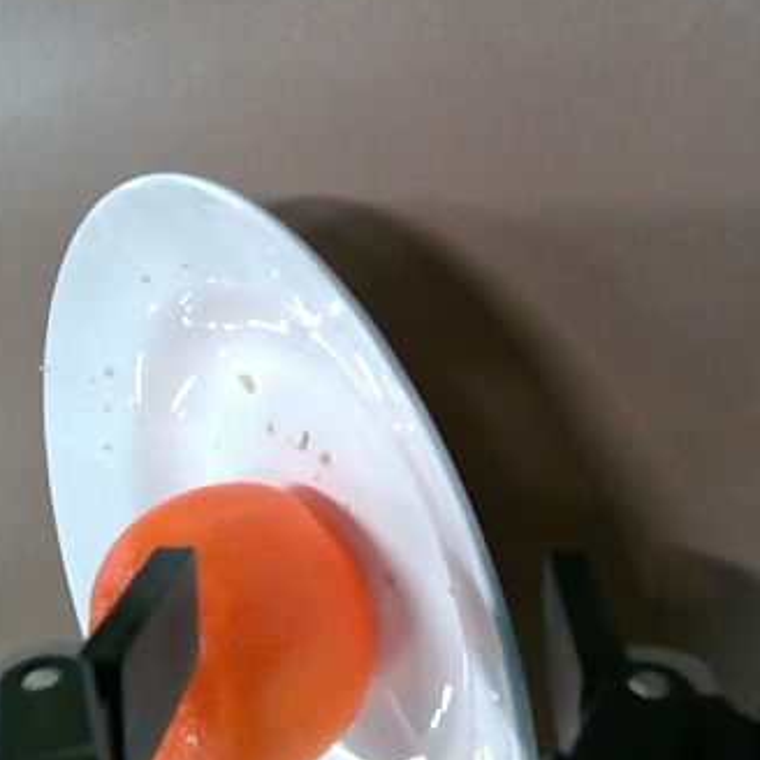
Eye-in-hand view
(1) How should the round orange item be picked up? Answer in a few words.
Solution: Gently, gripping around its sides.
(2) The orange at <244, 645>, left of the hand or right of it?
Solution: left
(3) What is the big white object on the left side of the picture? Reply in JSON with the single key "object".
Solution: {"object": "plate"}
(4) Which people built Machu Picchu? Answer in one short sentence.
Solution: The Inca built Machu Picchu.
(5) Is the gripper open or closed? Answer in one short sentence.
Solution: The gripper is open.
